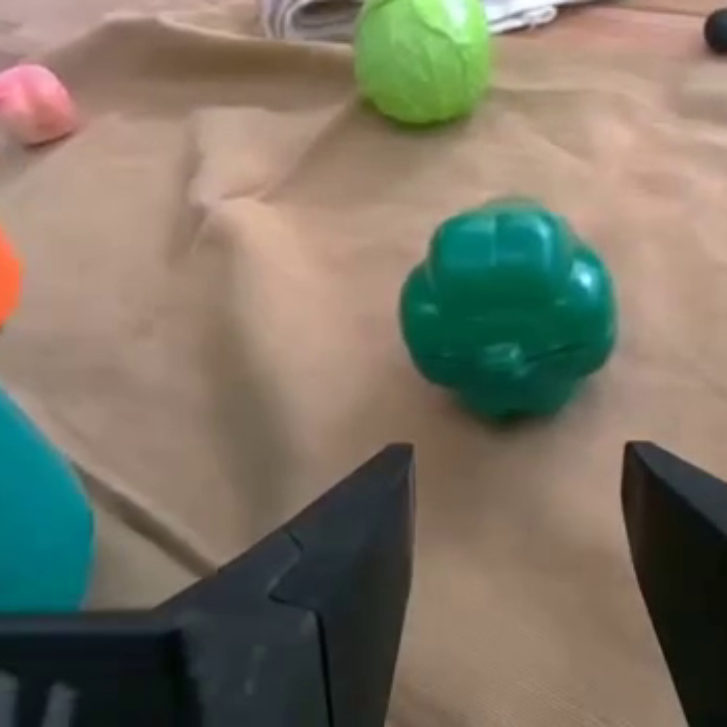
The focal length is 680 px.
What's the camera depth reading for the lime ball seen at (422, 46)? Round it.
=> around 22cm
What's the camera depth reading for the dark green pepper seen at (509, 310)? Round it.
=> around 14cm
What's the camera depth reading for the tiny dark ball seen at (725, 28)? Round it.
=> around 24cm
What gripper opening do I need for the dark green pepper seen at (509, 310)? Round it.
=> around 4cm
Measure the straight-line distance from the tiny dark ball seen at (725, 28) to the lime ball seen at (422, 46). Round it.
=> around 11cm
